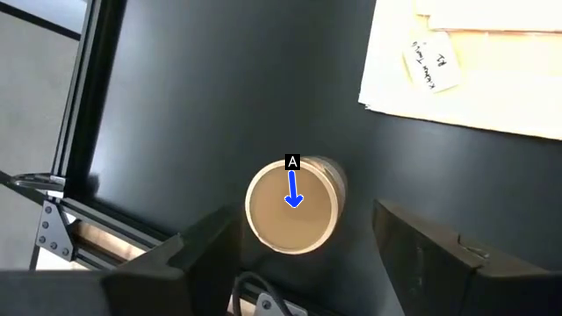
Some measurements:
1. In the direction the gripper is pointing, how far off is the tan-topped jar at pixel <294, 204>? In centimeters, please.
For the fingertips to be even with the tan-topped jar at pixel <294, 204>, the arm must advance 6.0 centimetres.
